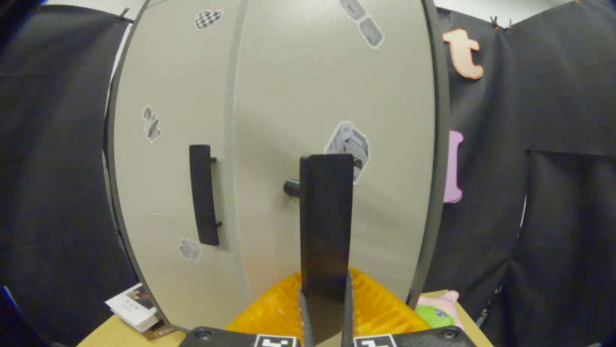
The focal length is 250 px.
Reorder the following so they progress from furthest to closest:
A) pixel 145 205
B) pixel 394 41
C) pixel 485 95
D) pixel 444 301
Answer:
pixel 485 95
pixel 444 301
pixel 145 205
pixel 394 41

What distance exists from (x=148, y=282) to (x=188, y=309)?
0.104 meters

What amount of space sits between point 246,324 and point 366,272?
273 millimetres

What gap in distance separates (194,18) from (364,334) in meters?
0.465

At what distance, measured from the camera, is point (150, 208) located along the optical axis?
326 millimetres

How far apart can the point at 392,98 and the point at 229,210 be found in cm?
27.1

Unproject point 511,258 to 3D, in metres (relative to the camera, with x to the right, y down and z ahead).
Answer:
(0.989, 0.471, 0.776)

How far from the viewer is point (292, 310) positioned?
0.092m

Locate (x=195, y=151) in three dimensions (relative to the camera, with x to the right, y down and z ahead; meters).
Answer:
(-0.138, -0.030, 0.269)

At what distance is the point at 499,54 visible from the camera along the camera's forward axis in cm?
70.7

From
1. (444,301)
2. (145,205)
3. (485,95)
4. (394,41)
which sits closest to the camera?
(394,41)

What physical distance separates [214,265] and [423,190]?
33.6cm

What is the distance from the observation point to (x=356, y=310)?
89 mm

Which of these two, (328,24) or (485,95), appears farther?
(485,95)

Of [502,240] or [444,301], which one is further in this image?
[502,240]

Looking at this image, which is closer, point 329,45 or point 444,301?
point 329,45

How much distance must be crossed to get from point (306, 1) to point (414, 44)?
0.553 ft

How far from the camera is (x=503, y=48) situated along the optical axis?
0.700 meters

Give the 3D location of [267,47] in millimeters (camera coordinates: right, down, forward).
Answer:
(-57, -189, 273)

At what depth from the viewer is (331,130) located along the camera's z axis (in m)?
0.280

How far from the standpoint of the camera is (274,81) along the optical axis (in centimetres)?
27.7

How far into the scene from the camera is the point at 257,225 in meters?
0.313

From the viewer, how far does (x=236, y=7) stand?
27.2 centimetres
